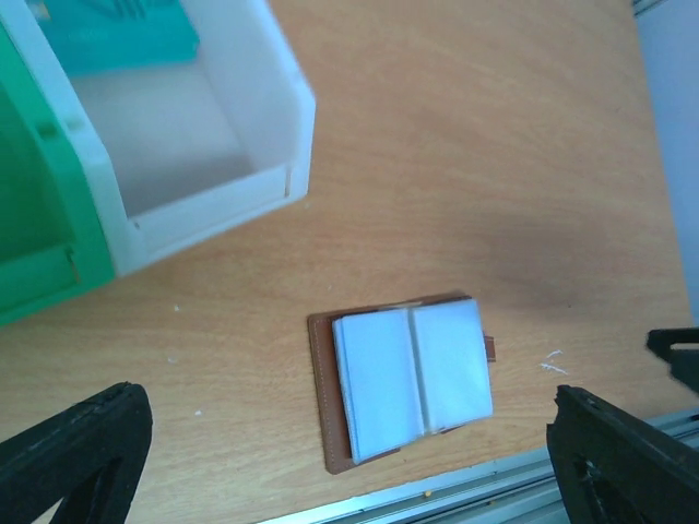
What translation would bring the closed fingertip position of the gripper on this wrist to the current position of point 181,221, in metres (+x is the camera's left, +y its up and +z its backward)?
(0.084, 0.053, -0.122)

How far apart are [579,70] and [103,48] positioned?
591 mm

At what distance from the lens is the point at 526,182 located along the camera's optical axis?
0.460 m

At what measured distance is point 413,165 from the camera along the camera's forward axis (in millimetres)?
373

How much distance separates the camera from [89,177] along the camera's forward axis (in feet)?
0.548

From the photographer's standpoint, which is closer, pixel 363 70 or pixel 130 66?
pixel 130 66

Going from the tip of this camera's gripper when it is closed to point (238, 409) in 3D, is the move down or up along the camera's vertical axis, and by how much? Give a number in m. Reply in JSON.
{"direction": "down", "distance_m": 0.057}

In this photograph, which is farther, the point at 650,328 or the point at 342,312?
the point at 650,328

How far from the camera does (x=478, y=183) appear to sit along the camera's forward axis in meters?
0.416

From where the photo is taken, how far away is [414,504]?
12.65 inches

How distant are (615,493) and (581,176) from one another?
0.530 meters

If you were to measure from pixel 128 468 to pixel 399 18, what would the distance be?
425 mm

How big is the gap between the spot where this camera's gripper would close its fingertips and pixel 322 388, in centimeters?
19.4

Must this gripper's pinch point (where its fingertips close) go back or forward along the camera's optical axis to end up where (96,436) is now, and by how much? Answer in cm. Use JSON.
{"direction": "back", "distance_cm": 2.0}

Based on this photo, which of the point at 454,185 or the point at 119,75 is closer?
the point at 119,75

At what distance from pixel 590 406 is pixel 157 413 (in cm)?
22.0

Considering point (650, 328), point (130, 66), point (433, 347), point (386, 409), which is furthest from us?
point (650, 328)

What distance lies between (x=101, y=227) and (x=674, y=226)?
772 millimetres

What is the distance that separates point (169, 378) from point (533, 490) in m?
0.338

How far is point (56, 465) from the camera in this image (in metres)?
0.066

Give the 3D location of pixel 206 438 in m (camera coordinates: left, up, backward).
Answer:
(0.080, -0.103, -0.243)

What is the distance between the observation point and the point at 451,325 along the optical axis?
339 millimetres

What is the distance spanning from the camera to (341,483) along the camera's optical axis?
11.13 inches

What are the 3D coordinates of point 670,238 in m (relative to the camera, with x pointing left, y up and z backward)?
(-0.486, 0.031, -0.634)

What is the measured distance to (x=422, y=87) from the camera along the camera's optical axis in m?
0.400

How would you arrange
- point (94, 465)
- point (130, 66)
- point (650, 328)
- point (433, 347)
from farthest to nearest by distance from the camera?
point (650, 328) → point (433, 347) → point (130, 66) → point (94, 465)

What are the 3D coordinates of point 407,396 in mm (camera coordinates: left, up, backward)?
(-45, -101, -313)
